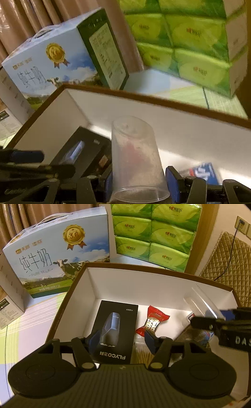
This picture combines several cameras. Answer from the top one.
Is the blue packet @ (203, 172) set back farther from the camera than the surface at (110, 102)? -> No.
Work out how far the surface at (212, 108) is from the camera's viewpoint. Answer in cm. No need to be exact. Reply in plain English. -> The range from the camera to the surface at (212, 108) is 31 cm.
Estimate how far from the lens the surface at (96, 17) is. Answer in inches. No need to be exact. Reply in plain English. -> The range from the camera to the surface at (96, 17) is 13 in.
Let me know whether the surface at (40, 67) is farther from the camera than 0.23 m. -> Yes.
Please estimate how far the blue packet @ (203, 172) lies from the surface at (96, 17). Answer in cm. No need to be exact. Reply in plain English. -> The blue packet @ (203, 172) and the surface at (96, 17) are 33 cm apart.
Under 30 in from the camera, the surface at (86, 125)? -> Yes.
